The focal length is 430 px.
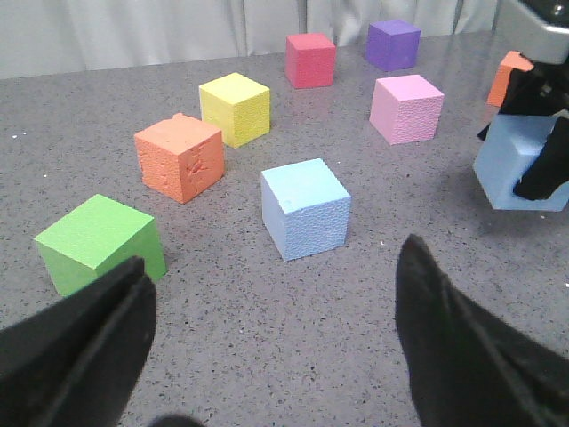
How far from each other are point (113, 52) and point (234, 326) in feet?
1.741

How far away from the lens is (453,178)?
486 mm

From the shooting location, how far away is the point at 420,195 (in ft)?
1.512

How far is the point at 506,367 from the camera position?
0.236ft

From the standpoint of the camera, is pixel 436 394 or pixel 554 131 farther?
pixel 554 131

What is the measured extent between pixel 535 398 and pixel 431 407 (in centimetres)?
3.2

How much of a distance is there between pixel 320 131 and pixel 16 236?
353 mm

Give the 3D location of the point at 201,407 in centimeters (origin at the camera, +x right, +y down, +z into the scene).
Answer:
(-5.4, 13.8, 28.4)

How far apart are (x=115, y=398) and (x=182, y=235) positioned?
322 mm

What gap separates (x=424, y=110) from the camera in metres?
0.520

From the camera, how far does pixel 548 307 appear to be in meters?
0.352

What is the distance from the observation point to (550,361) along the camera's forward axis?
70 mm

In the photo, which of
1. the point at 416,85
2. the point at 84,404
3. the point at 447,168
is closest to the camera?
the point at 84,404

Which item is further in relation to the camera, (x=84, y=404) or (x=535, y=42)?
(x=535, y=42)

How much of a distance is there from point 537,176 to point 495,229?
94mm

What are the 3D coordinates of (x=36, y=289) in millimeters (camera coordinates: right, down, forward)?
(-200, 77, 354)

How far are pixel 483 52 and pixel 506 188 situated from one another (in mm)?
525

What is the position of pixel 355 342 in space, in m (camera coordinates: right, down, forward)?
(0.052, 0.110, 0.323)

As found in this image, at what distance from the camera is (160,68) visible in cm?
70.2

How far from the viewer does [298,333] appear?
0.328m

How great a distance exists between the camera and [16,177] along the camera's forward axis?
0.469 meters

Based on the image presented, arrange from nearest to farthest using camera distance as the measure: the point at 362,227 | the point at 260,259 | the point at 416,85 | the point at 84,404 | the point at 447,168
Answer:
the point at 84,404
the point at 260,259
the point at 362,227
the point at 447,168
the point at 416,85

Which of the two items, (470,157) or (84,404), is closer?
(84,404)
